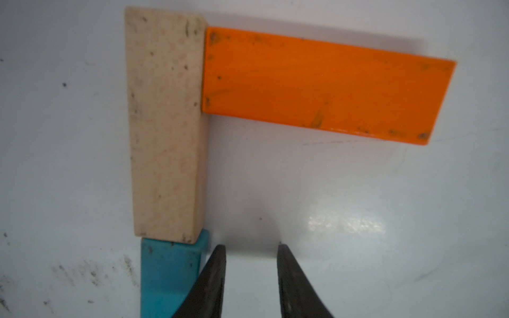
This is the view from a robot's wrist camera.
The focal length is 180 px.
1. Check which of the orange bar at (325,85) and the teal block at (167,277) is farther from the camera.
The teal block is farther.
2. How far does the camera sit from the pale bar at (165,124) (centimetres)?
7.1 centimetres or so.
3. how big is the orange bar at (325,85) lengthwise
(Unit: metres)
About 0.089 metres, I think.
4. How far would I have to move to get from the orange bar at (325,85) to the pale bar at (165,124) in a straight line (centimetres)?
It comes to 6.3 centimetres.
